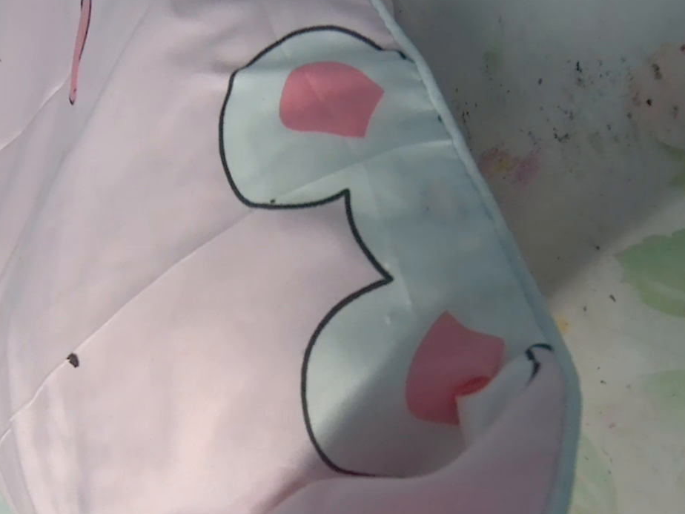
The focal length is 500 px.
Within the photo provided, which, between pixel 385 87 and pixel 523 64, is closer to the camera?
pixel 385 87

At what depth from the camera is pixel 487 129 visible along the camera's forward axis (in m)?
0.244

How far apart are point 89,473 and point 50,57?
0.588 ft

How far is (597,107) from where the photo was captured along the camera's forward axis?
8.65 inches

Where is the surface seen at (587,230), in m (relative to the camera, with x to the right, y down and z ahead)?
(0.098, -0.008, 0.216)

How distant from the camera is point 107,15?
19.0 cm

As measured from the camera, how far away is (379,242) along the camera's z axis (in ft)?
0.406

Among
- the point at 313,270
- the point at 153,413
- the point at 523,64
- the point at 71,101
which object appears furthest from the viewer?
the point at 523,64

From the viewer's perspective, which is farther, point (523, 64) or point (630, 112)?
point (523, 64)

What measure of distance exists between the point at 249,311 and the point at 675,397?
162 mm

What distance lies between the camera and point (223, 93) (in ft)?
0.474

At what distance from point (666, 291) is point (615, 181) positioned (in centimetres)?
4.4

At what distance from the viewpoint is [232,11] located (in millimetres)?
148

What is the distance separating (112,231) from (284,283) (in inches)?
2.89

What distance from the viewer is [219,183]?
0.142 metres

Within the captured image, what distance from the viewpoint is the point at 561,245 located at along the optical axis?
22.0cm

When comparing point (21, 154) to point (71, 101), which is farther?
point (21, 154)

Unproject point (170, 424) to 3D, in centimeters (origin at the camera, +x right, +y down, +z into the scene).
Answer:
(-5.3, 4.8, 14.5)

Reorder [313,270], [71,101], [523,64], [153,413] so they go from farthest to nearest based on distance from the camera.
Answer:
[523,64]
[71,101]
[153,413]
[313,270]

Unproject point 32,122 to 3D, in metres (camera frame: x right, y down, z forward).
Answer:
(-0.155, -0.061, 0.246)

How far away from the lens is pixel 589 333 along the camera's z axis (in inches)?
8.28

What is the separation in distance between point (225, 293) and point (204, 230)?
0.019 meters

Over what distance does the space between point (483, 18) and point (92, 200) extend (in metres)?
0.188
